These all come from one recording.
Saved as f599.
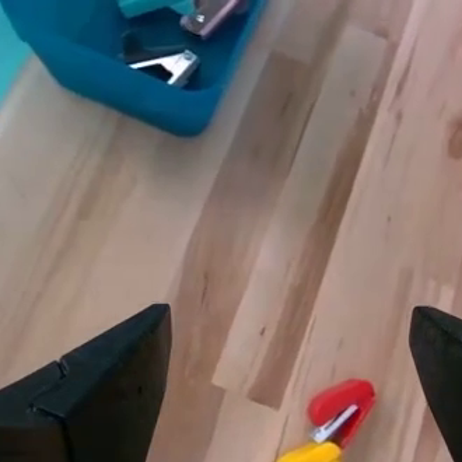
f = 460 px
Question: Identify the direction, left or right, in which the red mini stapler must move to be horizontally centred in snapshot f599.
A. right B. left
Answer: B

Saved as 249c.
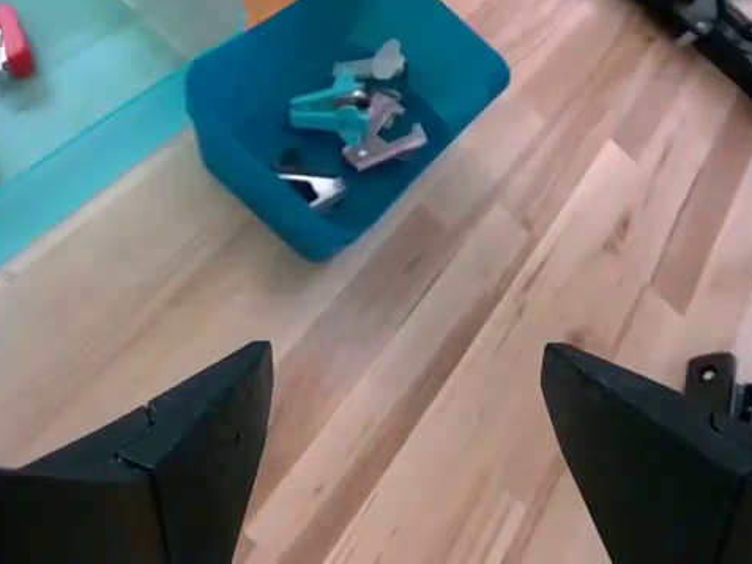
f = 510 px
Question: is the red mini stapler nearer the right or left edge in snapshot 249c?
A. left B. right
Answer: A

